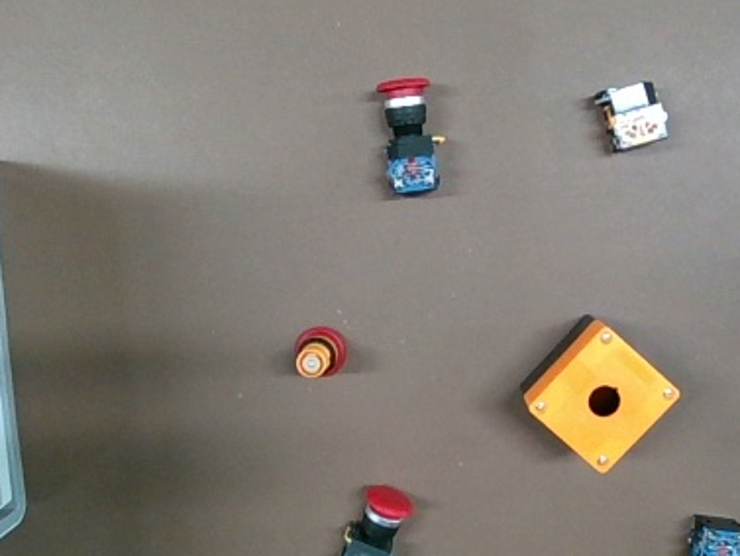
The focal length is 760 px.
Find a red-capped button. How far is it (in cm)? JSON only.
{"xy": [389, 503], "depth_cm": 57.6}
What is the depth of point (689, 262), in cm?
55.8
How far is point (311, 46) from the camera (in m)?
0.54
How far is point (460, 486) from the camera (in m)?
0.59
